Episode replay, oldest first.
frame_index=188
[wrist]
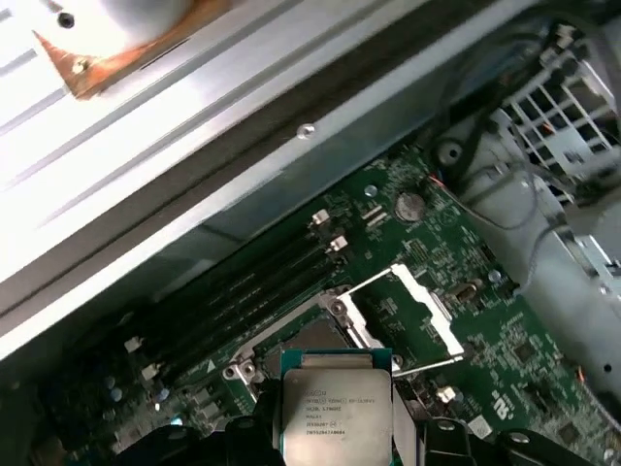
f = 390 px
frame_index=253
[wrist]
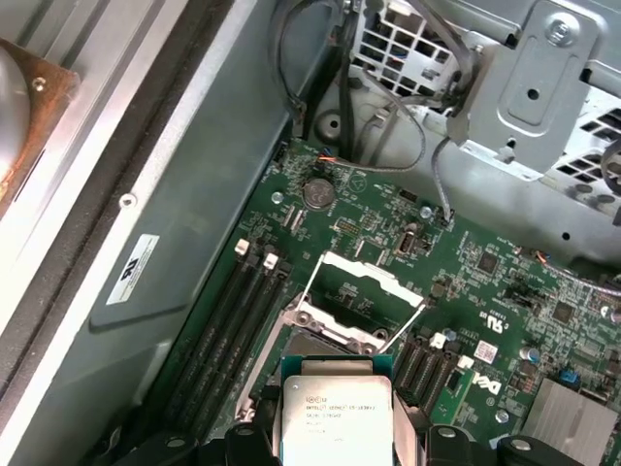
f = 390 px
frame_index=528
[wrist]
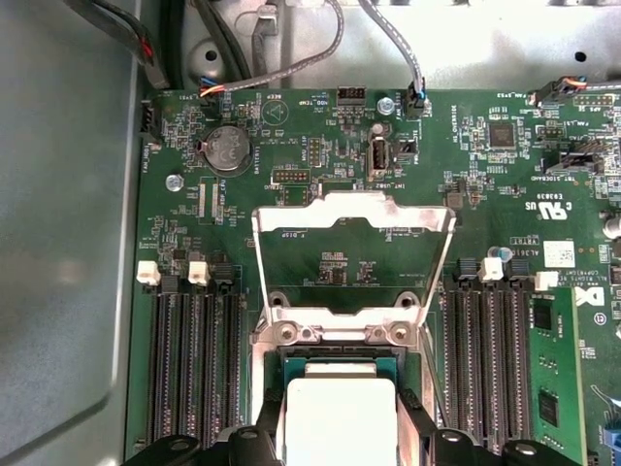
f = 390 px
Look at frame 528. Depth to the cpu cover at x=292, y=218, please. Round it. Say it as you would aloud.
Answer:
twelve centimetres
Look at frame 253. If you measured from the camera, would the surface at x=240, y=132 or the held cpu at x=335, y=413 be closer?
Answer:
the held cpu at x=335, y=413
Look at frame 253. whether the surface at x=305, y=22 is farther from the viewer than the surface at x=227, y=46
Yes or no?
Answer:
yes
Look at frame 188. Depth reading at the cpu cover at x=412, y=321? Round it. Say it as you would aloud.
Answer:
twenty-six centimetres
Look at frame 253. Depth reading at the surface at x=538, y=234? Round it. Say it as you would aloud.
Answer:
twenty-seven centimetres
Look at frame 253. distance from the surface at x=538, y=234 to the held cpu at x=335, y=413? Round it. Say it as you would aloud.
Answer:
twenty-one centimetres
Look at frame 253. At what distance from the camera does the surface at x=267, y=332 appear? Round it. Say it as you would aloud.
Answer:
twenty-five centimetres
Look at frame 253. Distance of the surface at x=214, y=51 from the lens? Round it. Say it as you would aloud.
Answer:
twelve centimetres
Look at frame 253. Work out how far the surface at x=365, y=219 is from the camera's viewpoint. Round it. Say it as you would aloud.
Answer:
twenty-six centimetres
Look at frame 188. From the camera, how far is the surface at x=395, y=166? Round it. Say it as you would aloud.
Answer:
twenty-seven centimetres
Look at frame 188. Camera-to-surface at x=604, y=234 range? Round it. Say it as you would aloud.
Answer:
eighteen centimetres
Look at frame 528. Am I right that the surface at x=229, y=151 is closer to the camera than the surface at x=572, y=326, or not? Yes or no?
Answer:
no
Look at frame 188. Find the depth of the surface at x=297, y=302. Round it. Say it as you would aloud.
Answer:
twenty-six centimetres
